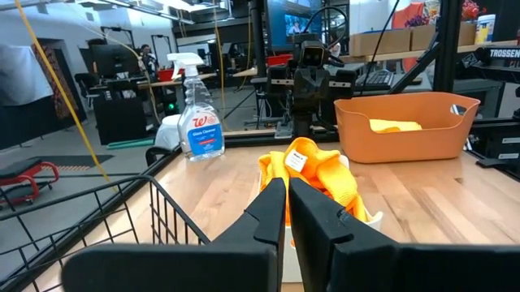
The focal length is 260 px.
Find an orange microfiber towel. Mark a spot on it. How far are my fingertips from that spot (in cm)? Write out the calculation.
Where the fingertips would meet: at (286, 194), depth ≈ 11.0 cm
Orange microfiber towel: at (309, 163), depth ≈ 33.4 cm
Forward = object depth − fingertip depth = 33.4 − 11.0 = 22.4 cm
Right of the fingertips ≈ 5.0 cm
Down from the fingertips ≈ 0.0 cm
Distance = √(forward² + right² + down²) = √(22.4² + 5.0² + 0.0²) = 23.0 cm
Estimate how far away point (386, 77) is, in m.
1.255
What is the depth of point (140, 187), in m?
0.597
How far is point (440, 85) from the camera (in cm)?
67.8
